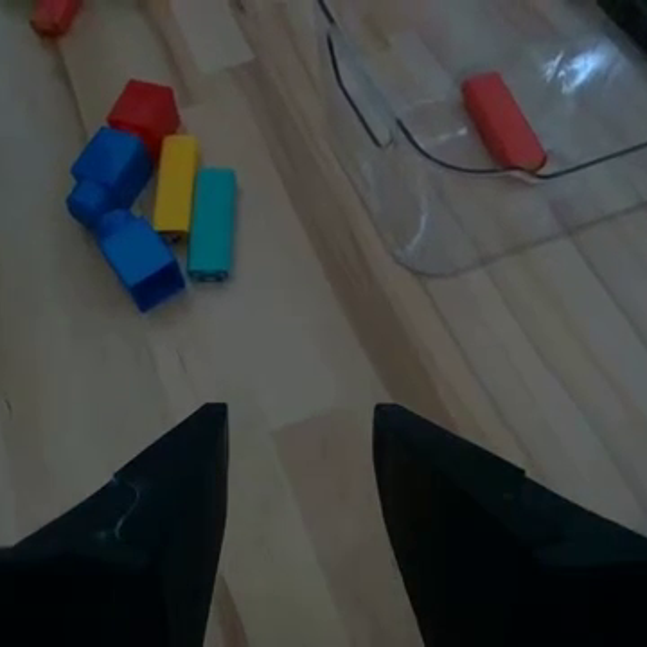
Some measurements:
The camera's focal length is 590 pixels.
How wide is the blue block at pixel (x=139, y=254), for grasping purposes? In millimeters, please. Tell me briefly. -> To grasp the blue block at pixel (x=139, y=254), the gripper must open about 31mm.
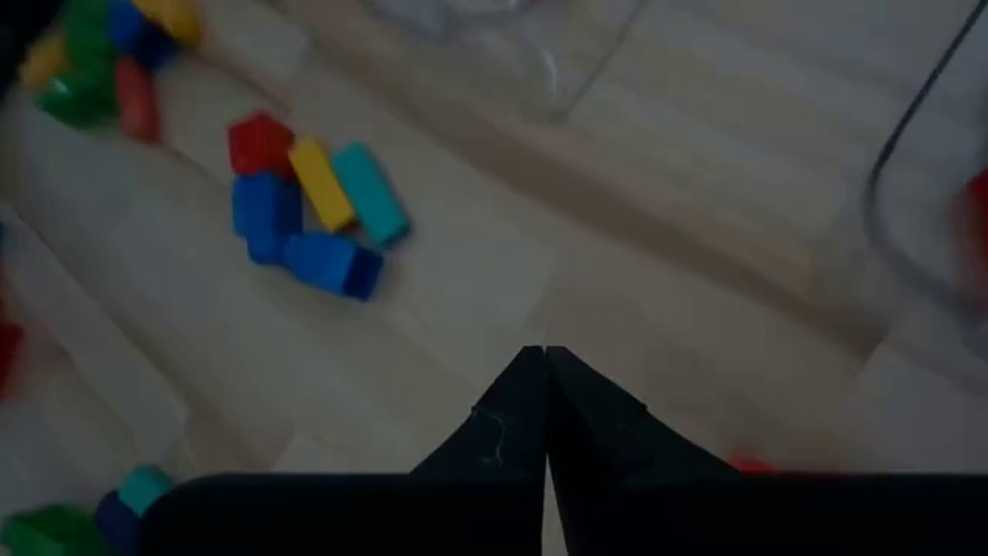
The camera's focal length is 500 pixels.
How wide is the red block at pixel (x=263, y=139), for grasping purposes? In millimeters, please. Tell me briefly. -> To grasp the red block at pixel (x=263, y=139), the gripper must open about 41mm.
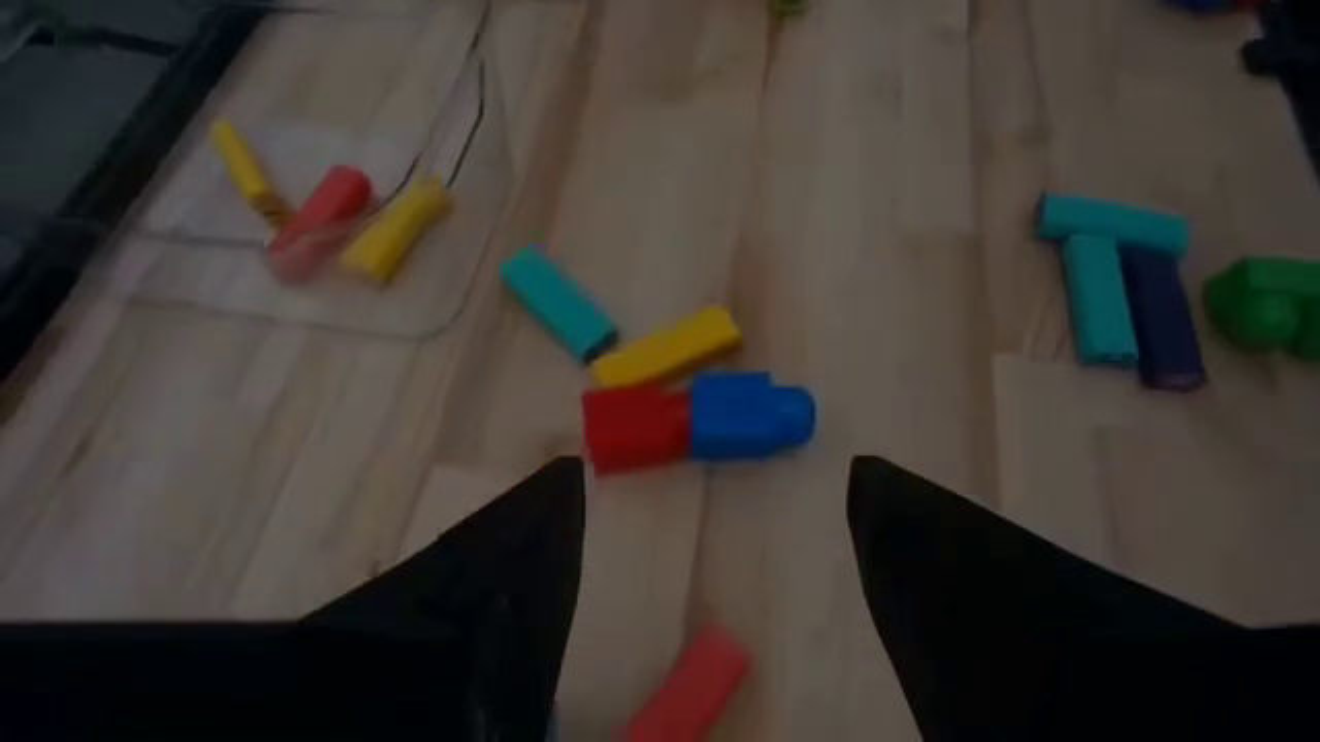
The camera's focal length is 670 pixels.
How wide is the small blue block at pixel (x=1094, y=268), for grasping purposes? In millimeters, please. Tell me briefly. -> To grasp the small blue block at pixel (x=1094, y=268), the gripper must open about 26mm.
